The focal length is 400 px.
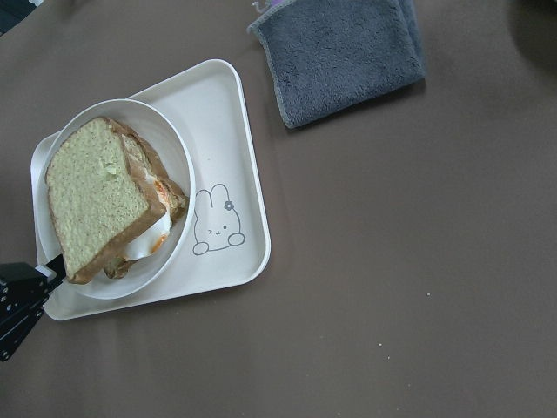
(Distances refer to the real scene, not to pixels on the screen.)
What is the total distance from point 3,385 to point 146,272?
27.5 cm

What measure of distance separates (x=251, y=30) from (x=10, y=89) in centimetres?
39.1

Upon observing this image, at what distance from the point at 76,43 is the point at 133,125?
16.2cm

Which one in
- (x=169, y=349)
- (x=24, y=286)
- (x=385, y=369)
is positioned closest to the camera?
(x=385, y=369)

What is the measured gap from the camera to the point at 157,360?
15.91 inches

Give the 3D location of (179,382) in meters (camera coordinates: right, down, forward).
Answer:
(-0.097, 0.170, 0.390)

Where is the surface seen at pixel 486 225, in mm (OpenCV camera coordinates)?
(149, 13, 291)

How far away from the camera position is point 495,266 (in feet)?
0.94

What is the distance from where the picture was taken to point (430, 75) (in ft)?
1.04

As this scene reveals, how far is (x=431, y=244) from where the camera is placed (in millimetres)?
305

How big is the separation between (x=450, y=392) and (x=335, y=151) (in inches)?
8.02

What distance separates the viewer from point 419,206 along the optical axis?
311mm

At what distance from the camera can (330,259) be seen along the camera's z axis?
0.34 m

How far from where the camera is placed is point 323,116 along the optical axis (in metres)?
0.35

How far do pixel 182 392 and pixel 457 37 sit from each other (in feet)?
1.29

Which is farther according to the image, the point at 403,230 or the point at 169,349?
the point at 169,349

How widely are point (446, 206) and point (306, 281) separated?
12.8 cm

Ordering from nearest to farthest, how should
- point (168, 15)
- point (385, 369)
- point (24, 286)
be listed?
point (385, 369), point (24, 286), point (168, 15)

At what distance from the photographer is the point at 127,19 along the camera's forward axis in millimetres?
469

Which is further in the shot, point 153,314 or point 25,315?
point 153,314

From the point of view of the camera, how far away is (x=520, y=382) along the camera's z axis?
0.27 metres

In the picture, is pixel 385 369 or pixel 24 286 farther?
pixel 24 286

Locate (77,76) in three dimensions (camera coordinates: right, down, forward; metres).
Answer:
(-0.249, -0.163, 0.497)
